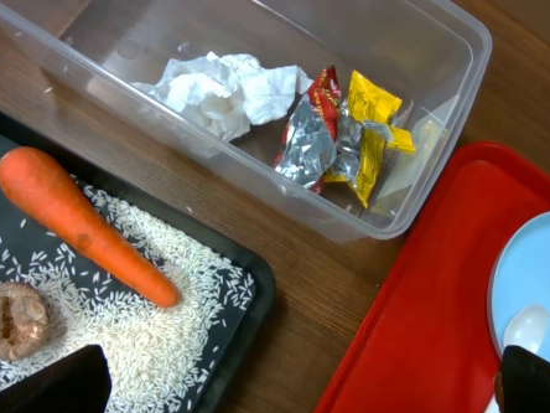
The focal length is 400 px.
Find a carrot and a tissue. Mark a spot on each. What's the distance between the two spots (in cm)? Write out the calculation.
Carrot: pixel (37, 185), depth ~ 26.3 cm
Tissue: pixel (227, 93), depth ~ 28.6 cm
Offset across the image ~ 13.8 cm
Depth offset = 28.6 - 26.3 = 2.3 cm
Distance = sqrt(offset across the image**2 + depth offset**2) = sqrt(13.8**2 + 2.3**2) = 14.0 cm
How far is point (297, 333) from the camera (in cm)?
31.6
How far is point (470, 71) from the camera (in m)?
0.287
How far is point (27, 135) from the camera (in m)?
0.283
